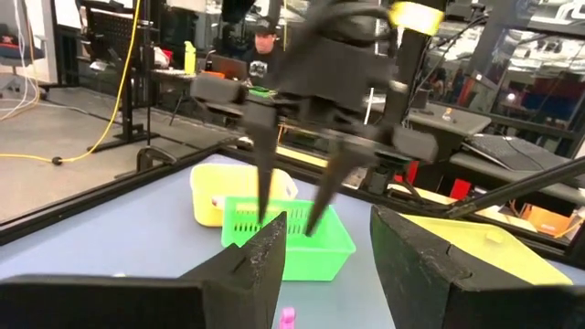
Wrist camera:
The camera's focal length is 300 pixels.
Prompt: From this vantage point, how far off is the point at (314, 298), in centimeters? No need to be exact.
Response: The depth is 34 centimeters.

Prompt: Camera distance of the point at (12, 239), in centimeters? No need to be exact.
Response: Roughly 33 centimeters.

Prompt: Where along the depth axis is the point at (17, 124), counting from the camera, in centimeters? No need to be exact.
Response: Depth: 273 centimeters.

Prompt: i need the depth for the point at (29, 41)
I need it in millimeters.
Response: Maybe 3421 millimeters.

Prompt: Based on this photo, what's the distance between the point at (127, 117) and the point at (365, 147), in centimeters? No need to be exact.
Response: Close to 290 centimeters.

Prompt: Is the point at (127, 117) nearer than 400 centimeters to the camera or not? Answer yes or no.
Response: Yes

